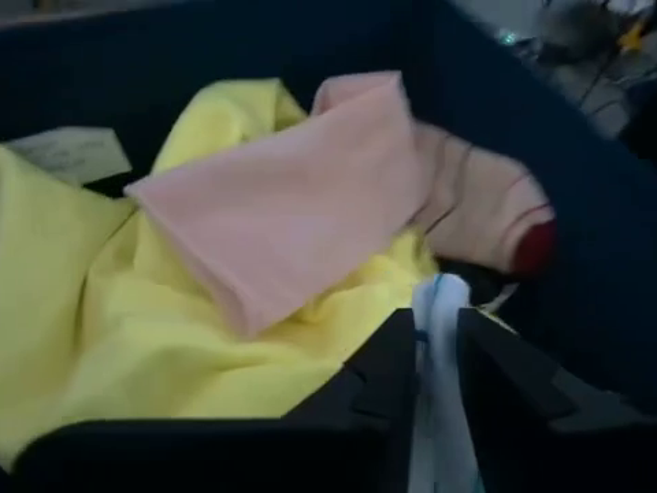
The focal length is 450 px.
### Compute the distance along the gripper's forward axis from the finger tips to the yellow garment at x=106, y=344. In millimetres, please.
51

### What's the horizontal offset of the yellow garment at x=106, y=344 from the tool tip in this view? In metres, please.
left by 0.122

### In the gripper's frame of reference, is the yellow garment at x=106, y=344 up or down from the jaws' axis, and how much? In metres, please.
down by 0.039

